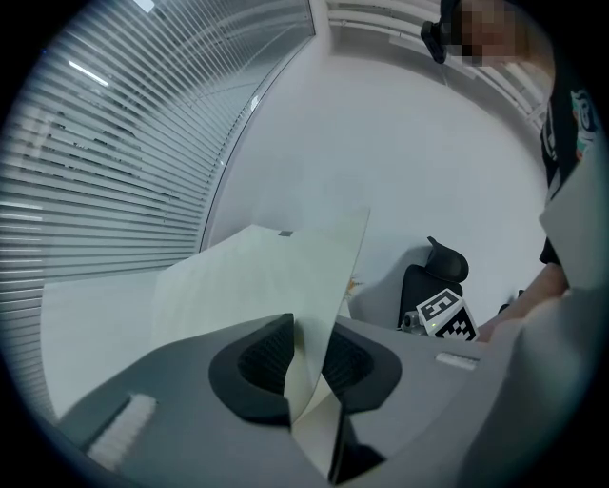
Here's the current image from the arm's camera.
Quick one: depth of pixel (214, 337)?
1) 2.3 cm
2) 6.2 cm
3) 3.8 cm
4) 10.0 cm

2

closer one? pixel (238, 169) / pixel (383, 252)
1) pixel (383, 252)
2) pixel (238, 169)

2

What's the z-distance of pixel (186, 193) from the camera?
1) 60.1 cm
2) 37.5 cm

2

